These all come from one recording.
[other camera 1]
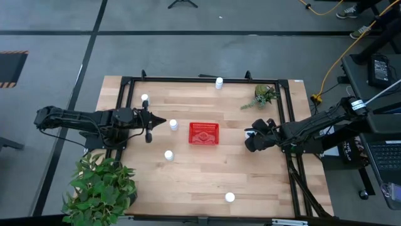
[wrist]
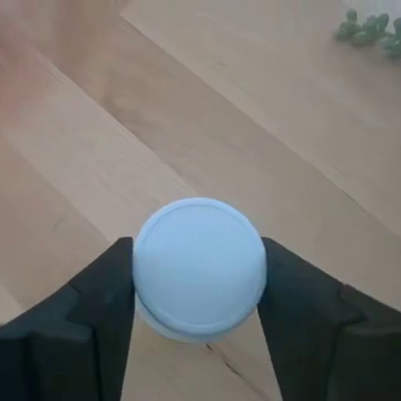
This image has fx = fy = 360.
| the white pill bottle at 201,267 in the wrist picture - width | 3.3cm |
